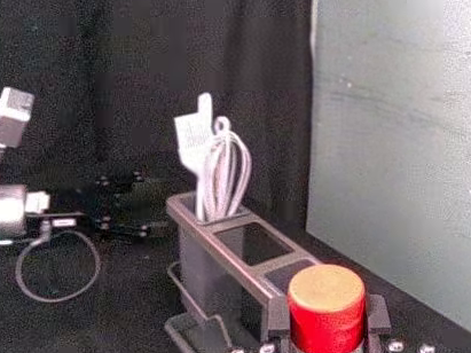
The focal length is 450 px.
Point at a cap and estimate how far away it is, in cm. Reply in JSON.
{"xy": [328, 311], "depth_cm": 13.7}
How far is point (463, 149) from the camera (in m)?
0.81
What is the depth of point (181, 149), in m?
0.42
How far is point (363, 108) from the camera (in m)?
0.98
